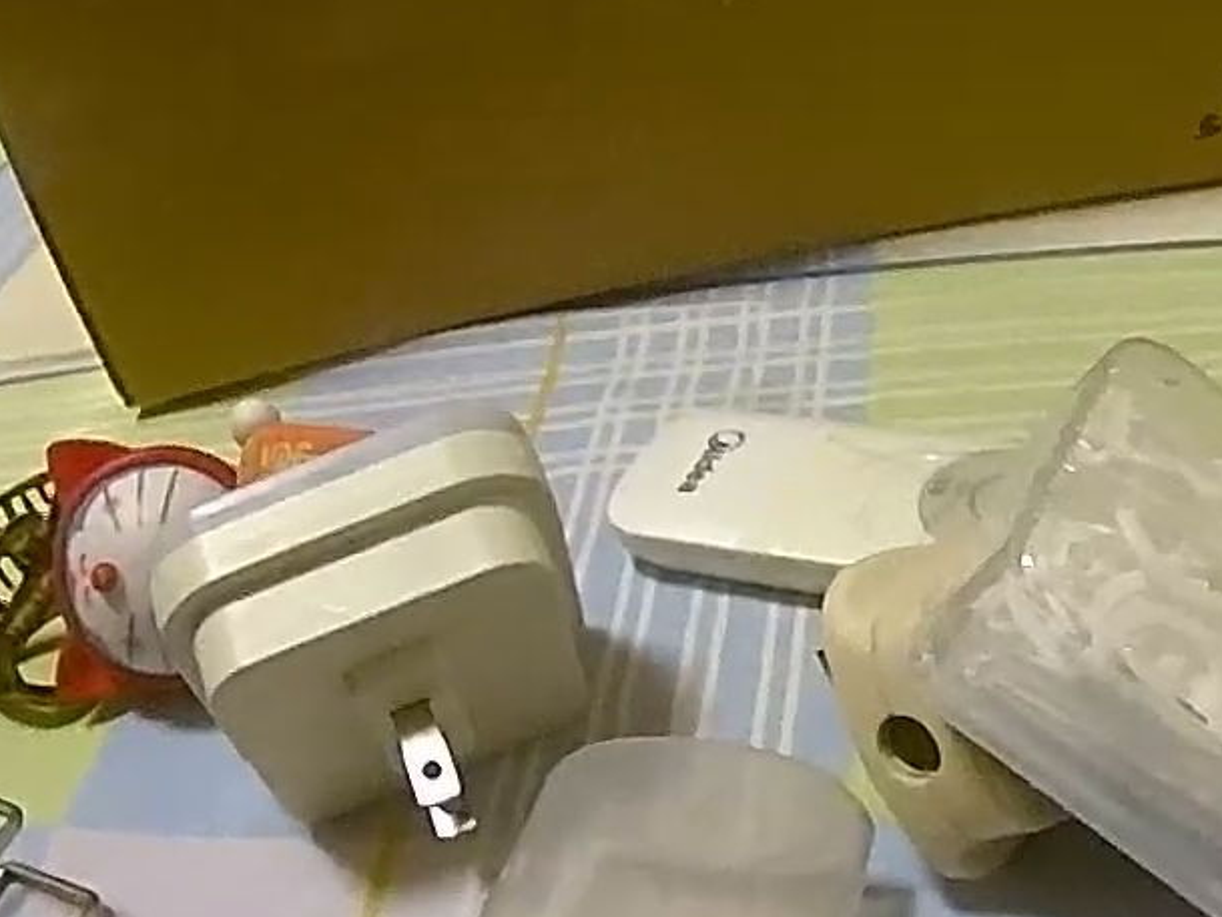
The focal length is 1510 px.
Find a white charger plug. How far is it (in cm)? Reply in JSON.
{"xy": [378, 615], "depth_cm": 21.2}
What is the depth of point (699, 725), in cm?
25.7
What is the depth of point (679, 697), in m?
0.264
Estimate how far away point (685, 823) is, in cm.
22.4
